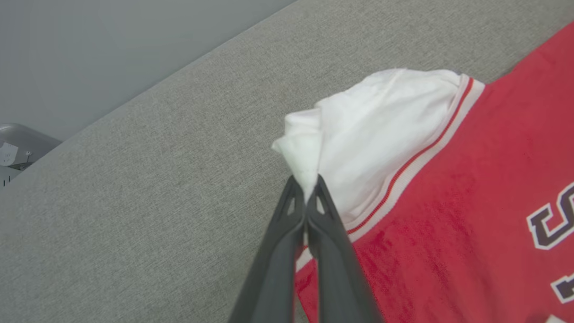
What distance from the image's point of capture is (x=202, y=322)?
165mm

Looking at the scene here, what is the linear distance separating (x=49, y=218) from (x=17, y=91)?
30.9cm

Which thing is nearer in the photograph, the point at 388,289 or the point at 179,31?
the point at 388,289

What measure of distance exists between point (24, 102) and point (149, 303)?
17.28 inches

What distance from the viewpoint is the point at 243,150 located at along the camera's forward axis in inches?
7.87

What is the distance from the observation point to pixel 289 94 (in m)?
0.21

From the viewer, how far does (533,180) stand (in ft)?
0.52

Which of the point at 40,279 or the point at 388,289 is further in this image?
the point at 40,279

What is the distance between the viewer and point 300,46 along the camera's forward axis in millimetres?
230

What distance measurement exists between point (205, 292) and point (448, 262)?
15.6 centimetres

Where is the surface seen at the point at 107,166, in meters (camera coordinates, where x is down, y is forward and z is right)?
(0.004, 0.221, -0.152)

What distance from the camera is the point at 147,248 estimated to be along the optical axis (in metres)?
0.19

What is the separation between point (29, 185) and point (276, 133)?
9.41 inches

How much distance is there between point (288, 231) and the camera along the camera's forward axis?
0.248ft

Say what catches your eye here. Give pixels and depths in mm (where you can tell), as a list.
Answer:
- white sleeve [380, 125]
- pale grey wall [88, 40]: 371 mm

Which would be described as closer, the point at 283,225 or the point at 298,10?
the point at 283,225

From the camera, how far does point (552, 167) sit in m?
0.16

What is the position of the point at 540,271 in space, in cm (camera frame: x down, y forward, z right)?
(6.6, 14.4, 15.3)
